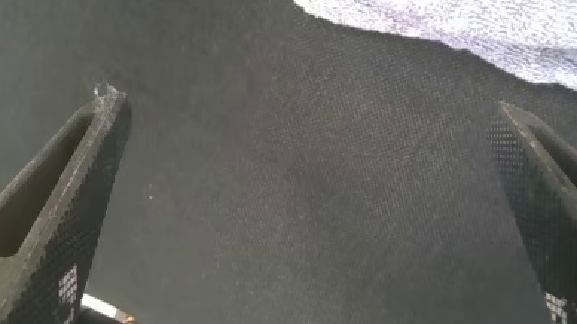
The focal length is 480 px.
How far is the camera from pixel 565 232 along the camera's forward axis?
93mm

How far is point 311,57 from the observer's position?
23.7cm

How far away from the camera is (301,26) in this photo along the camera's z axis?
0.765ft

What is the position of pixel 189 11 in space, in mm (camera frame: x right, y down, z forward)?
(-50, -77, 239)

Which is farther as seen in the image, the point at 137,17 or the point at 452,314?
the point at 452,314

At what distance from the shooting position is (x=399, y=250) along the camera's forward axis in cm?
26.2

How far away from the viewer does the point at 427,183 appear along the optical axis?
9.79 inches

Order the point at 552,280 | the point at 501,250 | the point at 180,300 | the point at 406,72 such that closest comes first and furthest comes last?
1. the point at 552,280
2. the point at 406,72
3. the point at 501,250
4. the point at 180,300

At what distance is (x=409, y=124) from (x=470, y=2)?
3.33 inches

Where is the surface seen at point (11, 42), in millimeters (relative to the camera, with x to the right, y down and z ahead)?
(-156, -67, 260)

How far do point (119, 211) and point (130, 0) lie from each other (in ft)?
0.397

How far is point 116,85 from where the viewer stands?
0.846 feet

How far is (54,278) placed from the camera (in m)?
0.082

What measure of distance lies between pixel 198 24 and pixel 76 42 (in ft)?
0.232

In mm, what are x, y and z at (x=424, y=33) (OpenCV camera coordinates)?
(62, -59, 222)

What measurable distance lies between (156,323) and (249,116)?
14.7 cm

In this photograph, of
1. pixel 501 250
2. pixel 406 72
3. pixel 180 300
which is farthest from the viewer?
pixel 180 300

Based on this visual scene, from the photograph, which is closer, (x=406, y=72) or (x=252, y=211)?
(x=406, y=72)

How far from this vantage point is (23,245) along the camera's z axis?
7.8 cm

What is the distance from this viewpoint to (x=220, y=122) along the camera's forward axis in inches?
10.04

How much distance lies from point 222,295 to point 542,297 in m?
0.173

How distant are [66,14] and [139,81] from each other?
53mm

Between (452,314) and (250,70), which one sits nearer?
(250,70)
